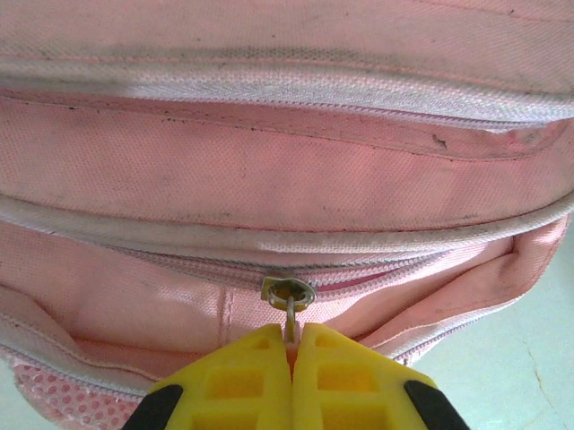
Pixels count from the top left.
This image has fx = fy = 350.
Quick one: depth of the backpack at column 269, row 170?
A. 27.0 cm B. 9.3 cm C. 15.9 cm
B. 9.3 cm
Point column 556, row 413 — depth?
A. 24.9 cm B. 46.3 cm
A. 24.9 cm
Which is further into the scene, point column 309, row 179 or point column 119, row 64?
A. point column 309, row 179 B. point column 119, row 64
A. point column 309, row 179
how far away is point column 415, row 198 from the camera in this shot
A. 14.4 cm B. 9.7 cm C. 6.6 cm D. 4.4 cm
B. 9.7 cm
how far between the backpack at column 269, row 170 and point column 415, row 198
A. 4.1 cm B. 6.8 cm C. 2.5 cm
A. 4.1 cm
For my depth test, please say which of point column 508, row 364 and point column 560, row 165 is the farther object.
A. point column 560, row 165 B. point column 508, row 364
B. point column 508, row 364
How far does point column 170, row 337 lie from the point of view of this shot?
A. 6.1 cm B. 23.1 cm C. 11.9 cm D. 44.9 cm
C. 11.9 cm
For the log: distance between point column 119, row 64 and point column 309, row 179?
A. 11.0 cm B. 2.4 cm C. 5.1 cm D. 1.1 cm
C. 5.1 cm
